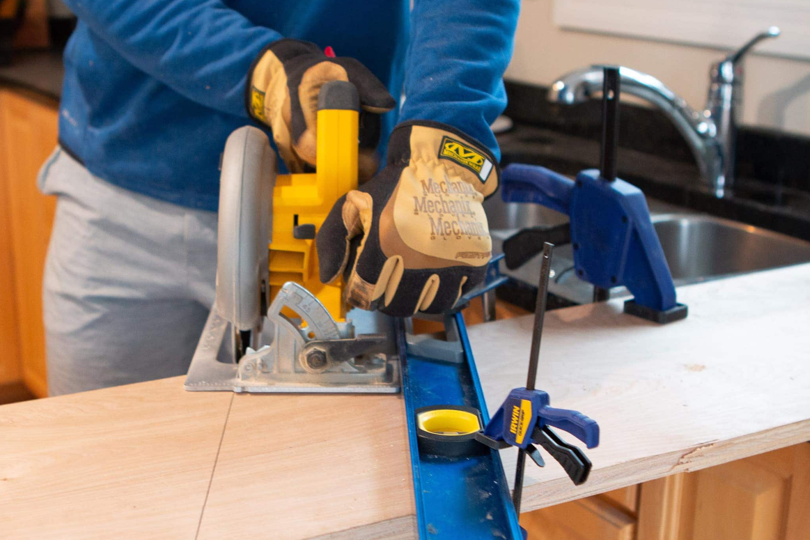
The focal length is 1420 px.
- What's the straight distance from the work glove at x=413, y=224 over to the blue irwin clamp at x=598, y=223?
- Approximately 0.30 m.
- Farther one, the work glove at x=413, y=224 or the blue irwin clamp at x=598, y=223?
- The blue irwin clamp.
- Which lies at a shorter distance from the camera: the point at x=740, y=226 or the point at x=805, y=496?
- The point at x=805, y=496.
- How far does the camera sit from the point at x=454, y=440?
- Approximately 1.06 m.
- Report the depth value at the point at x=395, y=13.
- Approximately 1.41 m.
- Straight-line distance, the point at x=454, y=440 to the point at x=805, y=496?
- Approximately 0.36 m.
